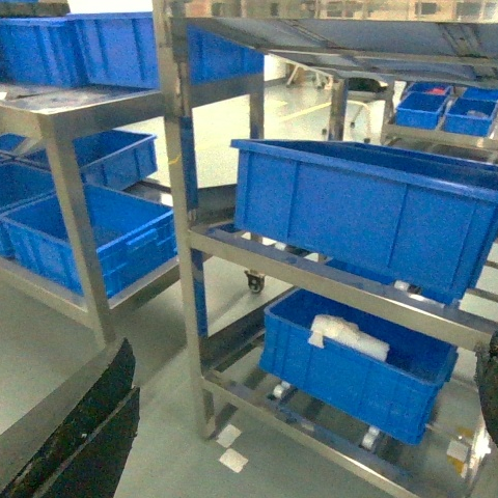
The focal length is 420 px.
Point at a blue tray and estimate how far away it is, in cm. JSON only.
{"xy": [406, 218], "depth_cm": 65.6}
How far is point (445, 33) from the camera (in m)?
0.543
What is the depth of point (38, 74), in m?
1.217
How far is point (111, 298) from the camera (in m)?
1.123
